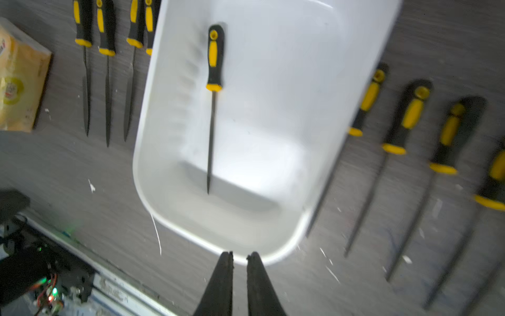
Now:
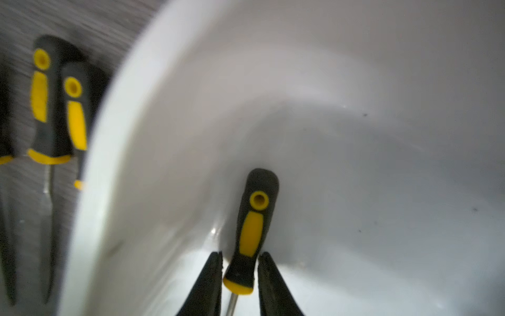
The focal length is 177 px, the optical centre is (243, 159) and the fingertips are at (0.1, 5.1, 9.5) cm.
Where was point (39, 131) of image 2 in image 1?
[132, 28]
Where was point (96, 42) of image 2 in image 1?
out of view
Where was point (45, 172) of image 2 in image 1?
[131, 52]
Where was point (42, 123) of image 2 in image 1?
[134, 23]
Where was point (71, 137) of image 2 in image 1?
[145, 27]
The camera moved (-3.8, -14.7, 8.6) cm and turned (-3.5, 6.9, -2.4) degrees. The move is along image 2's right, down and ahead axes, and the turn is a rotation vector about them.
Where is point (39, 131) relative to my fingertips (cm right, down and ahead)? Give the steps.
Match in image 1: (132, 28)
Lens distortion: small, but non-square pixels can throw off triangulation
Depth ≈ 9.4 cm
Right of the camera = (x - centre x) * depth / focal length = (39 - 243) * 9.4 / 177 = -10.8 cm
Down from the camera = (y - centre y) * depth / focal length = (131 - 159) * 9.4 / 177 = -1.5 cm
From the fingertips = (right, down, depth) - fingertips = (-10.8, -1.5, 9.4) - (0.1, 5.1, 9.5) = (-10.9, -6.6, -0.1) cm
Would the fingertips close on that exact spot? no
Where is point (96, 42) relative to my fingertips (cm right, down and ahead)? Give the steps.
Match in image 1: out of view, so can't triangulate
Depth ≈ 8.9 cm
Right of the camera ≈ -7.4 cm
Down from the camera ≈ -5.5 cm
From the fingertips = (right, down, depth) - fingertips = (-7.4, -5.5, 8.9) - (0.1, 5.1, 9.5) = (-7.5, -10.6, -0.6) cm
Would the fingertips close on that exact spot? no
